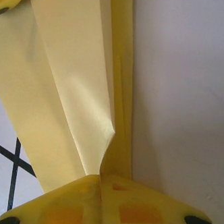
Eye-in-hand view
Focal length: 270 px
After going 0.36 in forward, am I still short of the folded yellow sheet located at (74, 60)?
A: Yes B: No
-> A
